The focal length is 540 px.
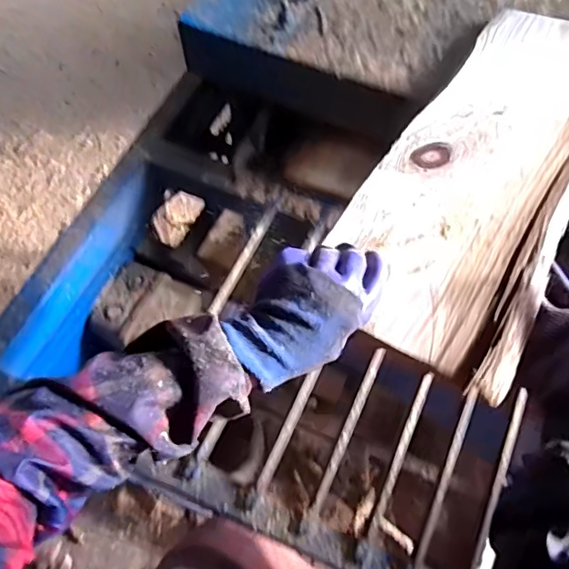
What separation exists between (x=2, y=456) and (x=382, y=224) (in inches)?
14.81

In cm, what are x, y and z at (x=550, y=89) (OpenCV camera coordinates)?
(30.4, -22.2, 62.1)

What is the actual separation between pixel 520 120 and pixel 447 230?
181mm

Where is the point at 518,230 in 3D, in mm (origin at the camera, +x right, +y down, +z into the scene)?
(218, -50, 502)

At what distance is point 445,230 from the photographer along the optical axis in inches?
20.42

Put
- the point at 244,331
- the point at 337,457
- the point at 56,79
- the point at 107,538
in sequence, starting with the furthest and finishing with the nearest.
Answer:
the point at 56,79, the point at 107,538, the point at 337,457, the point at 244,331

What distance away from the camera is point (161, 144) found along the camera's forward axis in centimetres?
83.1

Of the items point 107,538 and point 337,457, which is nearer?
point 337,457

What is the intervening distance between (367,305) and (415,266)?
83 mm

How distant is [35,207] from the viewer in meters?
1.888

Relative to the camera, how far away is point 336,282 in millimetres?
435

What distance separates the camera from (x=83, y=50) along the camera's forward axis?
2.286 m

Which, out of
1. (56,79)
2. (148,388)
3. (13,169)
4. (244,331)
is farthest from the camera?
(56,79)

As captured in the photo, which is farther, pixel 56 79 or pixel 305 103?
pixel 56 79

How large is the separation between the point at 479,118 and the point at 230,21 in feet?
1.182

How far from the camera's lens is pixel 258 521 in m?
0.575

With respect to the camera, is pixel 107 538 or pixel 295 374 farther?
pixel 107 538

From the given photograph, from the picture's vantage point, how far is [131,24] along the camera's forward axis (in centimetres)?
236.1

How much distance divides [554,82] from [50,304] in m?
0.679

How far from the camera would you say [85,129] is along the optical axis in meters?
2.068

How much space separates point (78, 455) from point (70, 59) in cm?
227.3

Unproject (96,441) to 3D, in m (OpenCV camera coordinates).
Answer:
(-0.129, 0.108, 0.370)

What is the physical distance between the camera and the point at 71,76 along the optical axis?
2.232 metres
